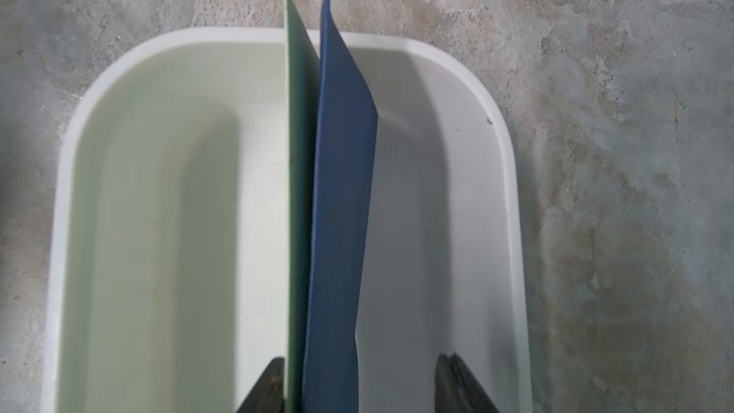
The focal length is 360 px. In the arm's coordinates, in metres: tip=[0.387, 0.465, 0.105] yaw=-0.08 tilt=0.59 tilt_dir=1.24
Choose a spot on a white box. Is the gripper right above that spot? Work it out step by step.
White box: pixel (508, 187)
Going straight down, the gripper lands at: (330, 294)
Gap right in the image ≈ 0.066 m
Gap up in the image ≈ 0.050 m
Image right, in the arm's axes = (cos(yaw), sin(yaw)) = (cos(-0.08), sin(-0.08)) = (0.997, -0.080)
Image up, in the arm's axes = (-sin(yaw), cos(yaw)) = (0.080, 0.997)
Move = gap right × image right + gap up × image up = 0.066 × (0.997, -0.080) + 0.050 × (0.080, 0.997) = (0.070, 0.045) m
Goal = tip + move = (0.387, 0.465) + (0.070, 0.045) = (0.457, 0.510) m
Distance to move = √(0.070² + 0.045²) = 0.083 m
Lined up (within 0.02 m)? 0.083 ≥ 0.02, so no
